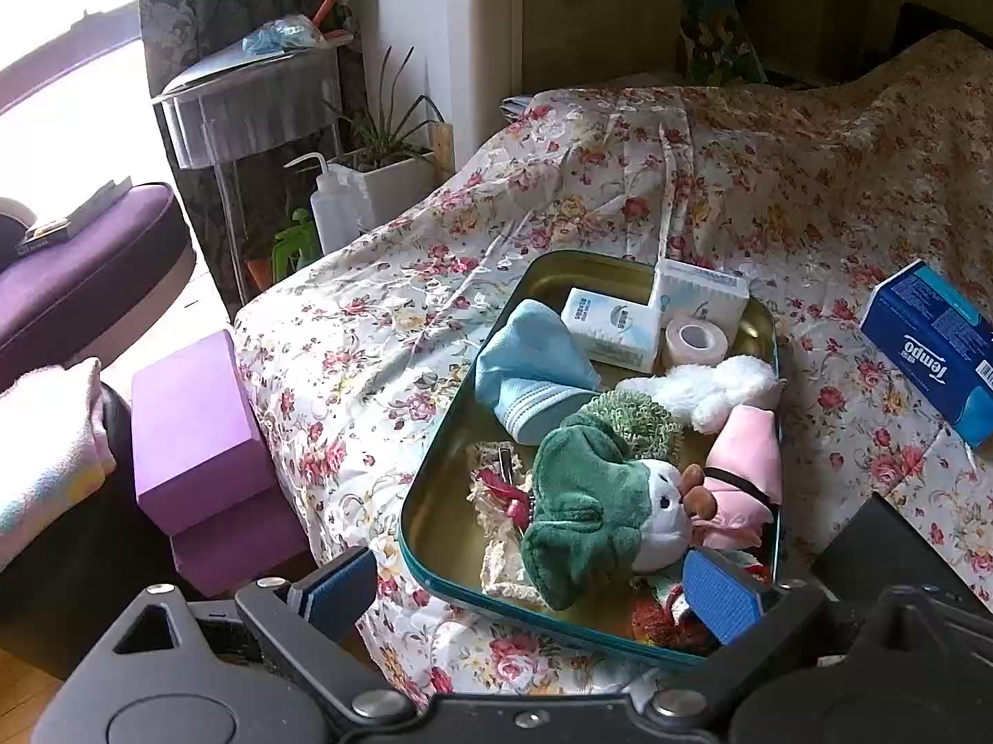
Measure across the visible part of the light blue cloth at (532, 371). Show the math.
True size ≈ 7.0 cm
Edge pixels: (491, 410), (571, 337)
Apparent size = √((571 - 491)² + (410 - 337)²) = 108 px
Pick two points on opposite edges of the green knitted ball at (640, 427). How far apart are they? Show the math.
True size ≈ 5.5 cm
Edge pixels: (600, 396), (676, 454)
Apparent size = √((676 - 600)² + (454 - 396)²) = 96 px
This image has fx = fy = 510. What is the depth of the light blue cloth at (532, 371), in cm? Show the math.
Distance = focal length · true size / apparent size = 510 · 7.0 / 108 = 33.1 cm
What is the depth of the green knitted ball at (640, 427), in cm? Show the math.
Distance = focal length · true size / apparent size = 510 · 5.5 / 96 = 29.2 cm
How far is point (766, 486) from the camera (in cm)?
25.9
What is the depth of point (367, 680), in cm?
6.4
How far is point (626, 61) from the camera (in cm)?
60.4
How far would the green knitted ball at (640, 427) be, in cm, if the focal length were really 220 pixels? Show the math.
Distance = focal length · true size / apparent size = 220 · 5.5 / 96 = 12.6 cm
